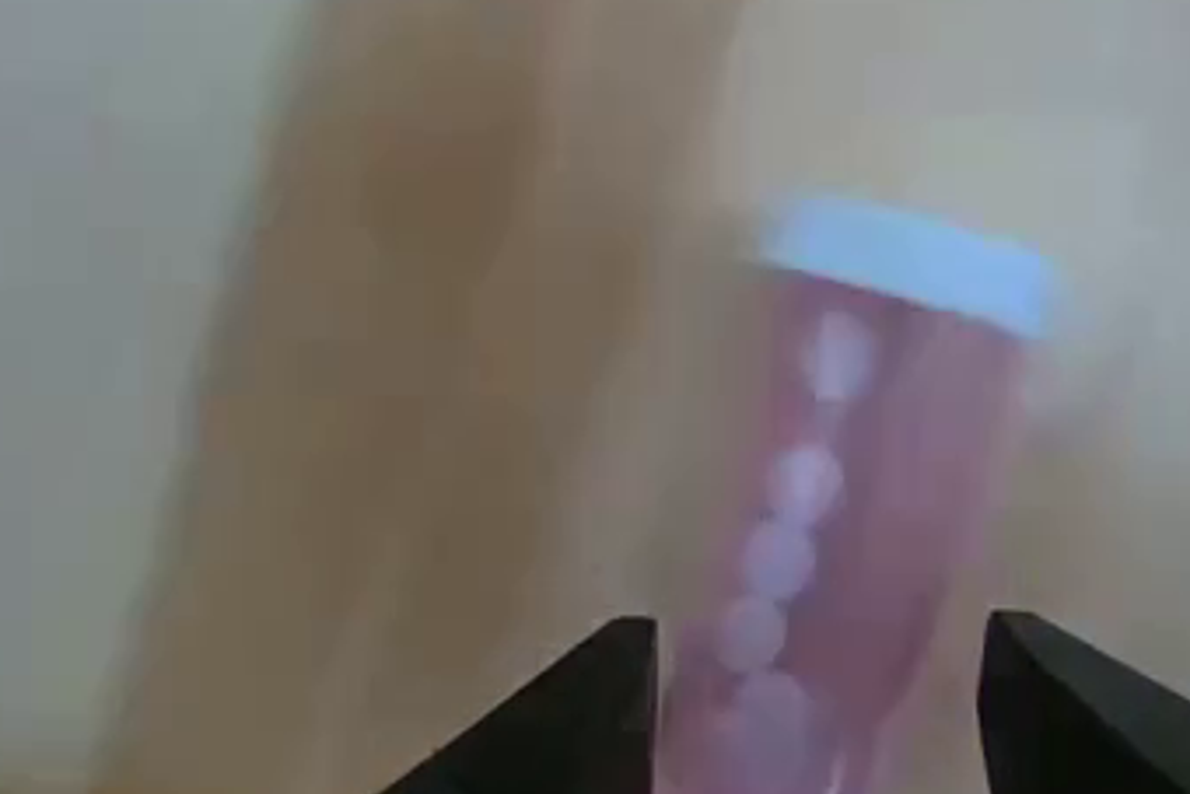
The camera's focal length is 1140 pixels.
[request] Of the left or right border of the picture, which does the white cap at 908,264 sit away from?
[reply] Left
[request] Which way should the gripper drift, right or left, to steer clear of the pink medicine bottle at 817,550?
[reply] Left
